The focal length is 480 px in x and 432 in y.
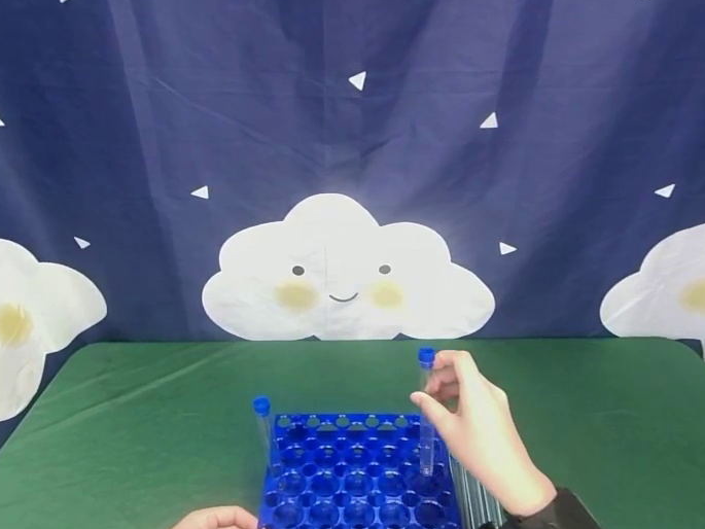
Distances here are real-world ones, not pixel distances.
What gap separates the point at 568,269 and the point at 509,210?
14.7cm

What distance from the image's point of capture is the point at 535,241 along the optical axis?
702 millimetres

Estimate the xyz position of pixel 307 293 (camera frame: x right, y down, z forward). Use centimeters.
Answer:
(-7.1, 5.1, 75.6)

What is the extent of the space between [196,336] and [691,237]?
2.552 ft

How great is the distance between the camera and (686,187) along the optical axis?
2.173ft

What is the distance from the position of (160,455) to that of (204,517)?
0.16 meters

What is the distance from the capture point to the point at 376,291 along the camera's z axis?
75.5 centimetres

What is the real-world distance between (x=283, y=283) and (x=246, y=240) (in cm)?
9.5

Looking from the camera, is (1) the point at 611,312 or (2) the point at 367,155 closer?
(2) the point at 367,155

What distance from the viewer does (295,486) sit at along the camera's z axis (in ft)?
1.74

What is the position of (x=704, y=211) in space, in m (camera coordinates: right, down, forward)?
(0.481, -0.079, 0.676)

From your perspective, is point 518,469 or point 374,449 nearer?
point 518,469

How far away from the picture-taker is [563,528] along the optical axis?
347 mm

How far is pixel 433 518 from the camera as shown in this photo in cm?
48.5

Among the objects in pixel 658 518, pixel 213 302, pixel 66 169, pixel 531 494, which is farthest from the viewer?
pixel 213 302

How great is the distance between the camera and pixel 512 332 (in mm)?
789

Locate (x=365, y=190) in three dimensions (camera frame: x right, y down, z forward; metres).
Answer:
(0.018, -0.111, 0.664)

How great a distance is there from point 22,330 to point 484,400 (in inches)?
26.09

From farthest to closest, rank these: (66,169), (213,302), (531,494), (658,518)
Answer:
(213,302)
(66,169)
(658,518)
(531,494)

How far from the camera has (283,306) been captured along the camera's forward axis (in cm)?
76.8

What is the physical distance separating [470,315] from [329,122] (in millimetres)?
391

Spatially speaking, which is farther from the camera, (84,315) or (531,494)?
(84,315)

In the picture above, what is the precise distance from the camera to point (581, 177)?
653 mm
